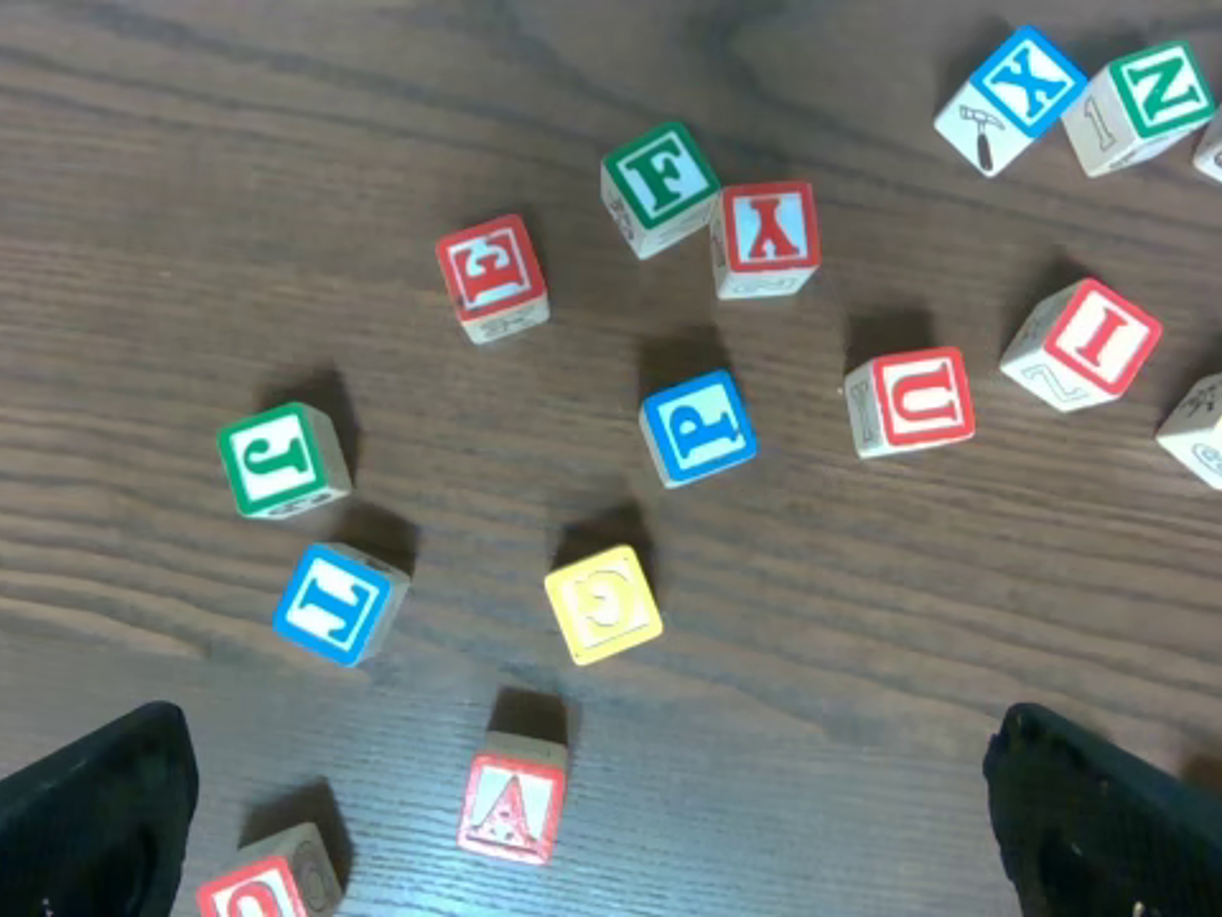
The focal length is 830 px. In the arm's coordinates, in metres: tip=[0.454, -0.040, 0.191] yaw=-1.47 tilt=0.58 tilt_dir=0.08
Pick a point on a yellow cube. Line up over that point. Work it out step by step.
Yellow cube: at (609, 620)
Spot straight below the gripper: (572, 630)
Gap right in the picture ≈ 0.011 m
Gap up in the picture ≈ 0.004 m
Picture right, in the arm's axes = (cos(yaw), sin(yaw)) = (cos(-1.47), sin(-1.47)) = (0.101, -0.995)
Picture up, in the arm's axes = (-sin(yaw), cos(yaw)) = (0.995, 0.101)
Move = gap right * picture right + gap up * picture up = 0.011 * (0.101, -0.995) + 0.004 * (0.995, 0.101) = (0.005, -0.011) m
Target = tip + move = (0.454, -0.040) + (0.005, -0.011) = (0.459, -0.051) m
Length of the move = sqrt(0.005^2 + (-0.011)^2) = 0.012 m
Lined up before the move (within 0.02 m)? 0.012 < 0.02, so yes
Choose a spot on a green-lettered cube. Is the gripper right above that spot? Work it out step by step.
Green-lettered cube: at (281, 444)
Spot straight below the gripper: (572, 630)
Gap right in the picture ≈ -0.095 m
Gap up in the picture ≈ 0.058 m
Picture right, in the arm's axes = (cos(yaw), sin(yaw)) = (cos(-1.47), sin(-1.47)) = (0.101, -0.995)
Picture up, in the arm's axes = (-sin(yaw), cos(yaw)) = (0.995, 0.101)
Move = gap right * picture right + gap up * picture up = -0.095 * (0.101, -0.995) + 0.058 * (0.995, 0.101) = (0.048, 0.100) m
Target = tip + move = (0.454, -0.040) + (0.048, 0.100) = (0.502, 0.060) m
Length of the move = sqrt(0.048^2 + 0.100^2) = 0.111 m
Lined up (within 0.02 m)? 0.111 >= 0.02, so no
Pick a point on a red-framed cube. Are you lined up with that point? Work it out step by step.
Red-framed cube: at (484, 255)
Spot straight below the gripper: (572, 630)
Gap right in the picture ≈ -0.030 m
Gap up in the picture ≈ 0.121 m
Picture right, in the arm's axes = (cos(yaw), sin(yaw)) = (cos(-1.47), sin(-1.47)) = (0.101, -0.995)
Picture up, in the arm's axes = (-sin(yaw), cos(yaw)) = (0.995, 0.101)
Move = gap right * picture right + gap up * picture up = -0.030 * (0.101, -0.995) + 0.121 * (0.995, 0.101) = (0.117, 0.042) m
Target = tip + move = (0.454, -0.040) + (0.117, 0.042) = (0.571, 0.002) m
Length of the move = sqrt(0.117^2 + 0.042^2) = 0.124 m
Lined up (within 0.02 m)? 0.124 >= 0.02, so no
